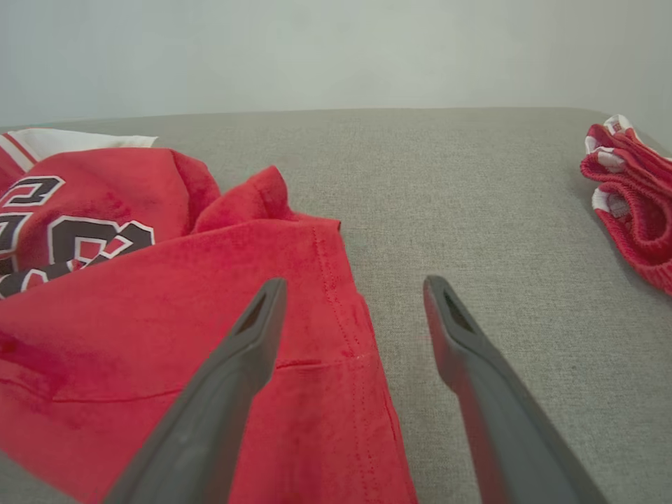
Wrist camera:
**Question:** Which of the surface at x=281, y=385 and the red hem at pixel x=331, y=266 is the camera farther from?
A: the surface at x=281, y=385
B: the red hem at pixel x=331, y=266
**Answer:** B

**Question:** Which is further into the scene, the surface at x=473, y=157 or the surface at x=480, y=380?
A: the surface at x=480, y=380
B: the surface at x=473, y=157
**Answer:** B

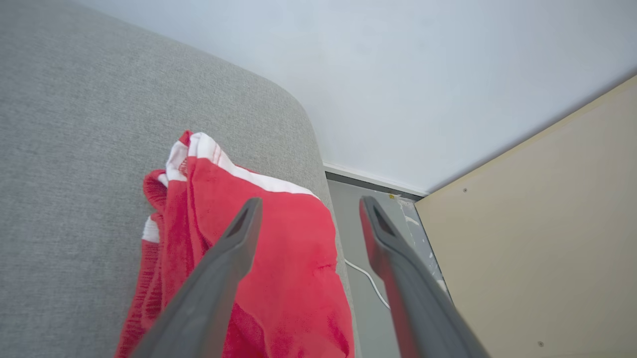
**Question:** Which of the surface at x=79, y=36 and the surface at x=115, y=246 is the camera farther from?
A: the surface at x=115, y=246
B: the surface at x=79, y=36
**Answer:** B

**Question:** Which is further into the scene, the surface at x=192, y=327 or the beige panel at pixel x=537, y=239?
A: the surface at x=192, y=327
B: the beige panel at pixel x=537, y=239
**Answer:** B

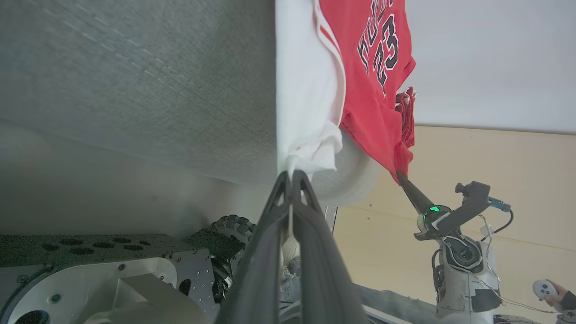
**Question:** Which of the surface at x=159, y=130 and the surface at x=182, y=65 is the camera farther from?
A: the surface at x=159, y=130
B: the surface at x=182, y=65
**Answer:** A

**Question:** Which is further into the scene, the surface at x=235, y=78 or the surface at x=123, y=39?
A: the surface at x=235, y=78
B: the surface at x=123, y=39
**Answer:** A

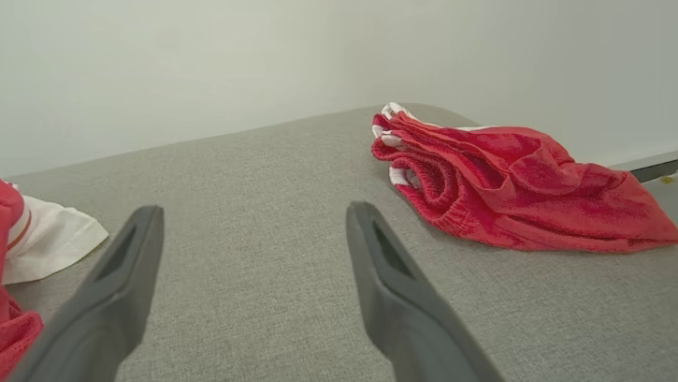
**Question:** Which of the surface at x=304, y=1 and the surface at x=559, y=326 is the camera farther from?
A: the surface at x=304, y=1
B: the surface at x=559, y=326
**Answer:** A

**Question:** Which is further into the scene, the surface at x=20, y=170 or the surface at x=349, y=373?
A: the surface at x=349, y=373
B: the surface at x=20, y=170
**Answer:** B

